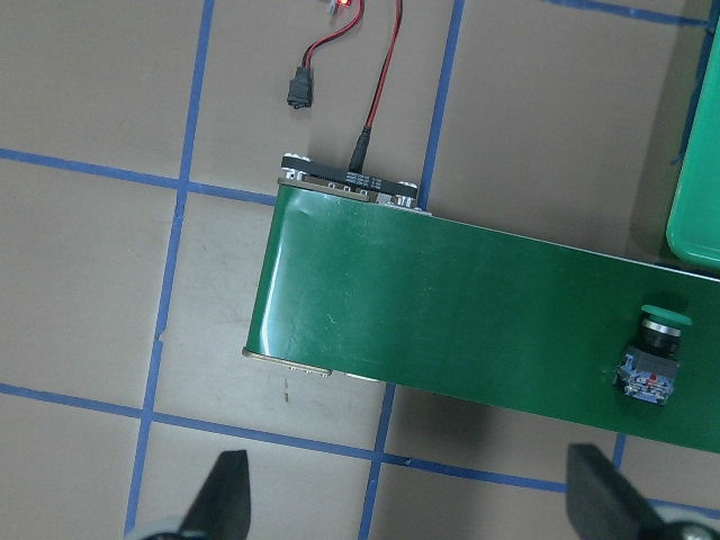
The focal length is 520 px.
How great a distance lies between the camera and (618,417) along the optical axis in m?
0.453

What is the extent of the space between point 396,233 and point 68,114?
353 mm

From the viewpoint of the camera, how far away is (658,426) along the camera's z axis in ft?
1.483

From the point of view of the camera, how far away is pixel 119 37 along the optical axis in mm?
514

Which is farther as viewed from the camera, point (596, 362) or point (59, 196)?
point (59, 196)

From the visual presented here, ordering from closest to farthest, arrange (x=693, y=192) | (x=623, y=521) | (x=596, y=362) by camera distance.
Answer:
(x=623, y=521)
(x=596, y=362)
(x=693, y=192)

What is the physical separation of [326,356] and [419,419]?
139mm

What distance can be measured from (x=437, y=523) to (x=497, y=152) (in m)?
0.381

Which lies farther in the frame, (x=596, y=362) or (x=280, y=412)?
(x=280, y=412)

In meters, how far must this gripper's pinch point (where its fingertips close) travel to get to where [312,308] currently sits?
0.298

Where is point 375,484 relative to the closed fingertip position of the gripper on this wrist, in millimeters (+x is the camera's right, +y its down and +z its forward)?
(0, 160, 374)

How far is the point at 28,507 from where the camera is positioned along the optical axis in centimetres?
54.1

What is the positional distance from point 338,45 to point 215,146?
15.6 cm

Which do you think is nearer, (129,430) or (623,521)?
(623,521)

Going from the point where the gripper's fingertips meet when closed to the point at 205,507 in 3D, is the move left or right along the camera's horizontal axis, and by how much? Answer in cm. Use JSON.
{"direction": "left", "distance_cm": 4.7}

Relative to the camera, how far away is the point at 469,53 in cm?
50.9

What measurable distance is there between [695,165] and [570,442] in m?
0.295

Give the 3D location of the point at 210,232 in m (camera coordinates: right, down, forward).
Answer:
(-0.152, -0.040, 0.522)

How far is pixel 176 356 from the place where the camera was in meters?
0.530

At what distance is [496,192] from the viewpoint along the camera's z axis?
516 millimetres

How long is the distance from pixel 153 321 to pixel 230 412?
0.121m

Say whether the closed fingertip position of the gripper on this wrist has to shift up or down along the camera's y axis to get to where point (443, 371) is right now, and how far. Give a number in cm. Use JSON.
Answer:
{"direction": "down", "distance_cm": 2.9}

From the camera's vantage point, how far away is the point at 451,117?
51.2 cm

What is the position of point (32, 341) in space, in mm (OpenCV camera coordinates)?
(-338, 71, 531)

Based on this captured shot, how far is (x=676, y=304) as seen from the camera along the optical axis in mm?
446

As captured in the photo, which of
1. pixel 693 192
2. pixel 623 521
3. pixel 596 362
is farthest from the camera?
pixel 693 192

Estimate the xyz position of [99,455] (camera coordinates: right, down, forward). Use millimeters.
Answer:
(-271, 189, 537)
